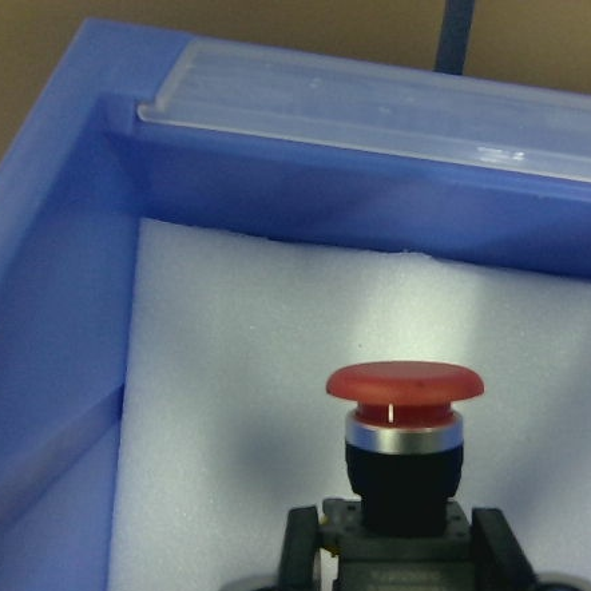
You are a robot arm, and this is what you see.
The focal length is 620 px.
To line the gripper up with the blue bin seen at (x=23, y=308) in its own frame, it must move 6.4 cm up.
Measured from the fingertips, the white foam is 7.9 cm away.
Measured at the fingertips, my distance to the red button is 4.3 cm.
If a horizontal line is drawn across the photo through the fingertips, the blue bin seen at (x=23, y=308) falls above it.
